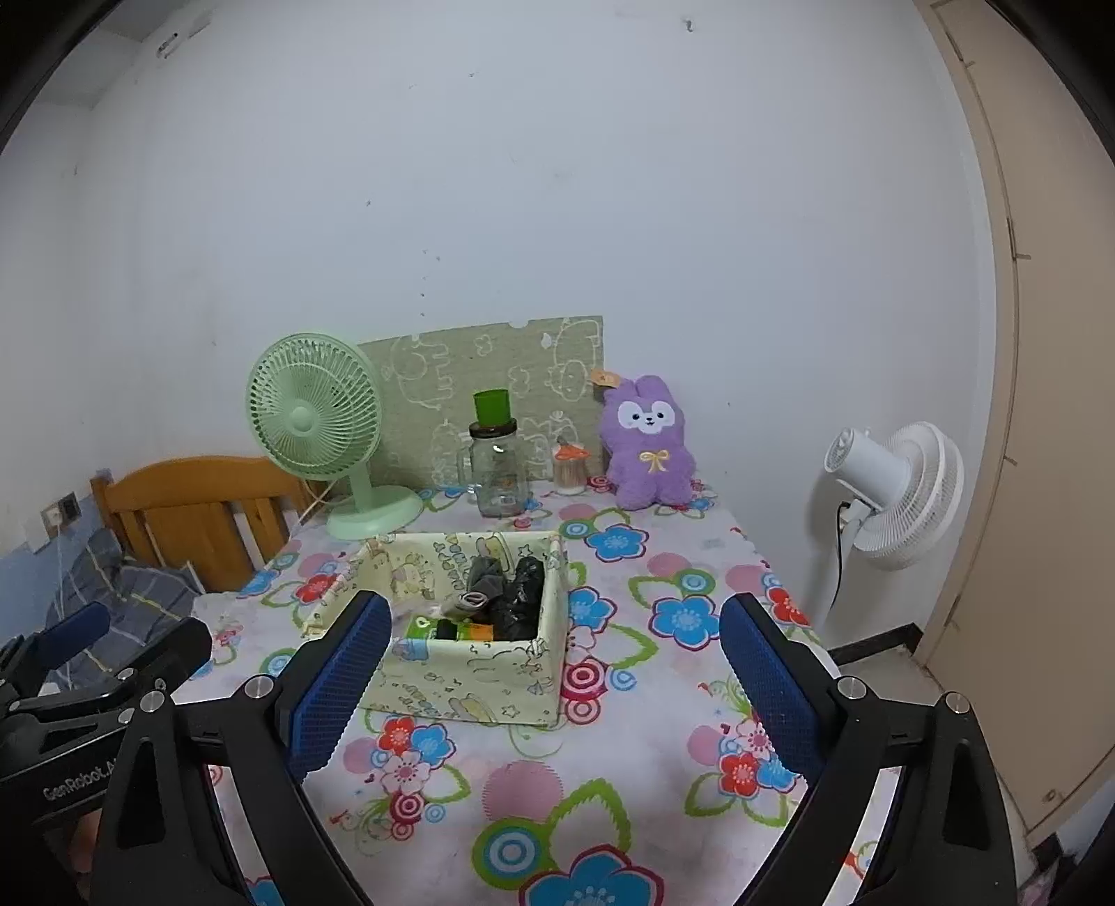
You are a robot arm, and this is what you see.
Right or left? Which way must the green desk fan at (316,417) be moved for it to appear horizontally centred in the photo?
Right.
Along the horizontal axis of the image, is the green desk fan at (316,417) left or right of the black crumpled bag at (520,599)?
Left.
If the white floor fan at (900,488) stays put, does the cream cartoon-print fabric box at (481,677) need a nudge closer to the camera or farther from the camera to meet it?
Farther.
To reach the black crumpled bag at (520,599), which is stationary, would the purple plush rabbit move closer to the camera or farther from the camera?
Closer.
If the robot picked up the purple plush rabbit, which horizontal direction would it need to carry it to reach the green desk fan at (316,417)?
Left.
